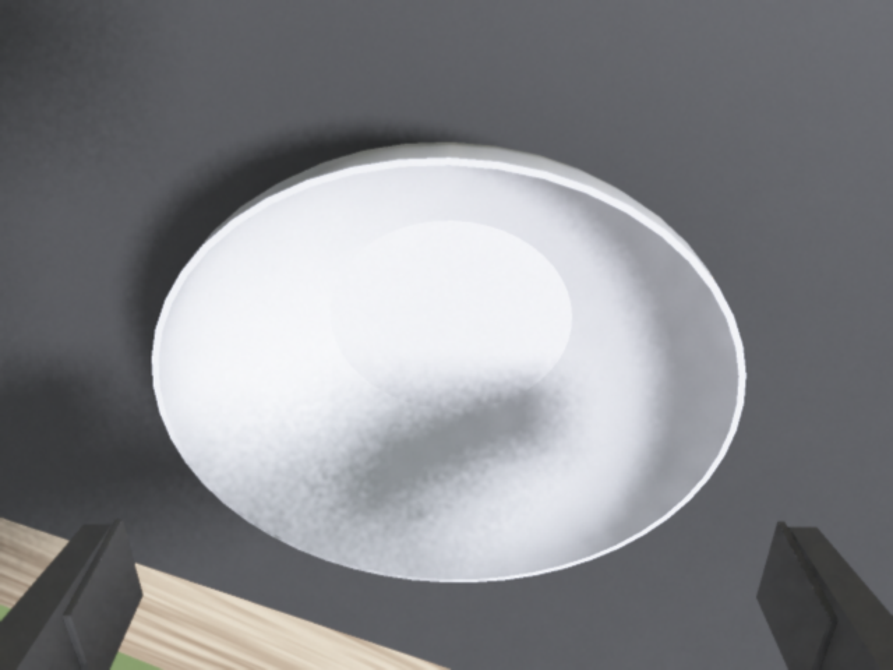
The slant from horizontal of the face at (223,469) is 76 degrees.
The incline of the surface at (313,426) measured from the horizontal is 35 degrees.
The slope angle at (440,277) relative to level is 0 degrees.
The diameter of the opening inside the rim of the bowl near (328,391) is 11.3 cm.
